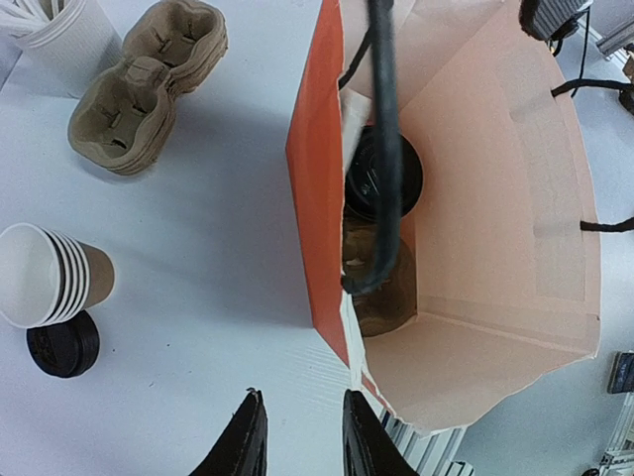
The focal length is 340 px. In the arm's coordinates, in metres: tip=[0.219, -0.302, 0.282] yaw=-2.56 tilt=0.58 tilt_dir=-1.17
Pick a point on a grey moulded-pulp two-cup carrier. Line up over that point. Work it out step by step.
Grey moulded-pulp two-cup carrier: pixel (122, 121)
Going straight down, the gripper lands at: (278, 312)
Error right in the picture ≈ -0.185 m
Error up in the picture ≈ 0.210 m
Picture right, in the arm's axes = (cos(yaw), sin(yaw)) = (cos(-2.56), sin(-2.56)) = (-0.836, -0.549)
Picture up, in the arm's axes = (-sin(yaw), cos(yaw)) = (0.549, -0.836)
Move = error right × picture right + error up × picture up = -0.185 × (-0.836, -0.549) + 0.210 × (0.549, -0.836) = (0.270, -0.074) m
Goal = tip + move = (0.219, -0.302) + (0.270, -0.074) = (0.489, -0.376) m
Length of the move = √(0.270² + (-0.074)²) = 0.280 m
Lined up before moving (within 0.02 m)? 0.280 ≥ 0.02, so no
